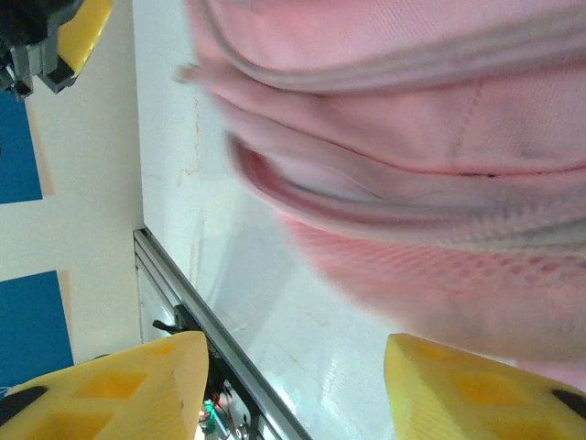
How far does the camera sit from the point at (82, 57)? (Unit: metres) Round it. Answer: About 0.25 m.
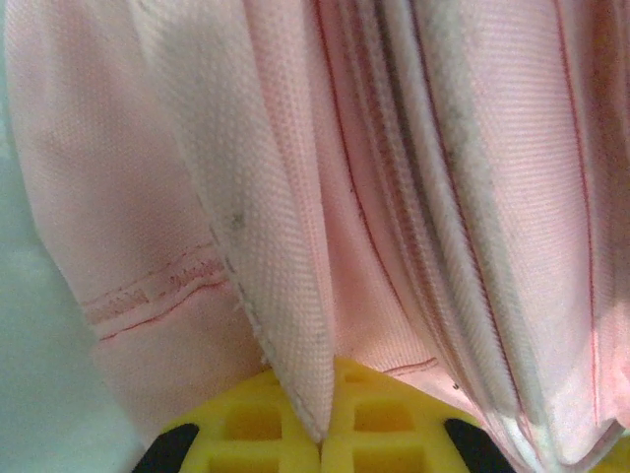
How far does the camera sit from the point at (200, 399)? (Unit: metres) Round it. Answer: About 0.09 m.
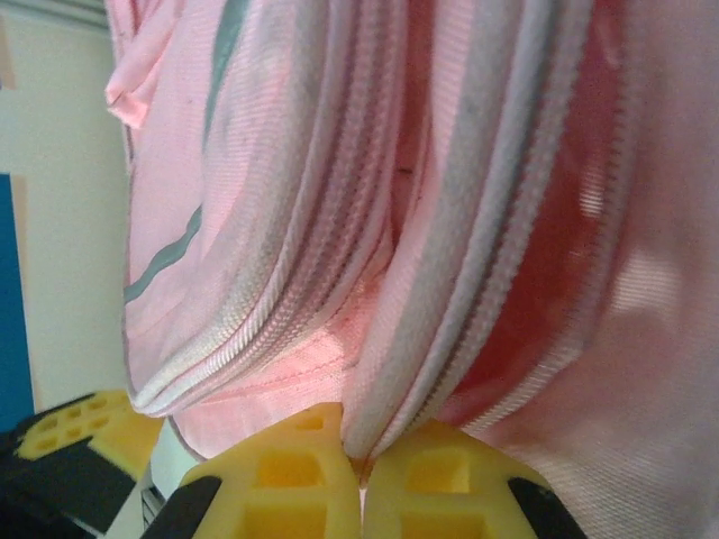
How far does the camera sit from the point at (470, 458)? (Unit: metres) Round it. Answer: About 0.07 m.
